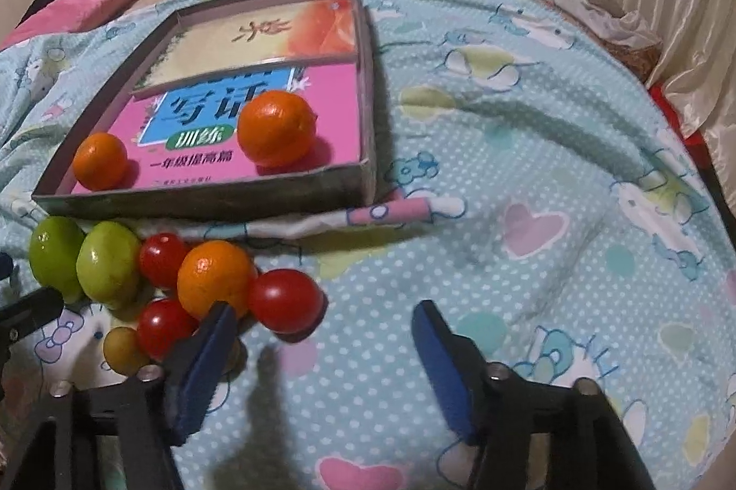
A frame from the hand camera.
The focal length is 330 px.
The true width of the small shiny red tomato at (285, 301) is 1.2in.
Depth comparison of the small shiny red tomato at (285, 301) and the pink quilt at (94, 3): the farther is the pink quilt.
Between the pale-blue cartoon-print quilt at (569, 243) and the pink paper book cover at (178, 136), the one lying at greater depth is the pink paper book cover.
